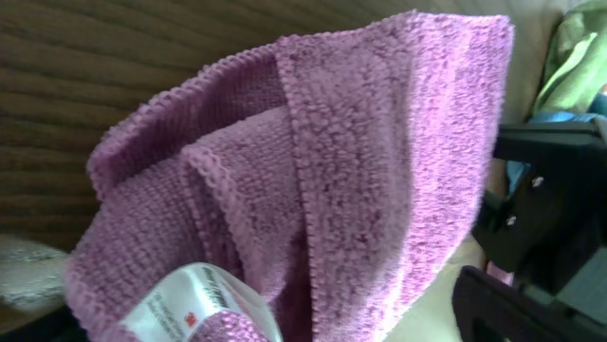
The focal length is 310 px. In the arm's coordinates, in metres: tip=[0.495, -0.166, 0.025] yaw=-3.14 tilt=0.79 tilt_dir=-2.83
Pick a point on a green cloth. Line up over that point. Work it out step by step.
Green cloth: pixel (576, 61)
Spot straight below the gripper: (302, 280)
Error right in the image ≈ 0.418 m
Error up in the image ≈ 0.099 m
Image right, in the arm's axes = (cos(yaw), sin(yaw)) = (cos(-3.14), sin(-3.14)) = (-1.000, -0.002)
Image up, in the arm's axes = (-sin(yaw), cos(yaw)) = (0.002, -1.000)
Move = error right · image right + error up · image up = 0.418 · (-1.000, -0.002) + 0.099 · (0.002, -1.000) = (-0.418, -0.100) m
Target = tip + move = (0.495, -0.166) + (-0.418, -0.100) = (0.077, -0.266) m
Distance to move = √((-0.418)² + (-0.100)²) = 0.430 m
Already lined up (within 0.02 m)? 0.430 ≥ 0.02, so no
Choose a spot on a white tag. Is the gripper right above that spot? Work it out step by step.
White tag: pixel (194, 294)
Spot straight below the gripper: (302, 280)
Error right in the image ≈ -0.037 m
Error up in the image ≈ 0.017 m (measured parallel to the ground, though from here the point appears below the landing spot)
Image right, in the arm's axes = (cos(yaw), sin(yaw)) = (cos(-3.14), sin(-3.14)) = (-1.000, -0.002)
Image up, in the arm's axes = (-sin(yaw), cos(yaw)) = (0.002, -1.000)
Move = error right · image right + error up · image up = -0.037 · (-1.000, -0.002) + 0.017 · (0.002, -1.000) = (0.037, -0.017) m
Target = tip + move = (0.495, -0.166) + (0.037, -0.017) = (0.532, -0.183) m
Distance to move = √(0.037² + (-0.017)²) = 0.041 m
Lined up (within 0.02 m)? 0.041 ≥ 0.02, so no
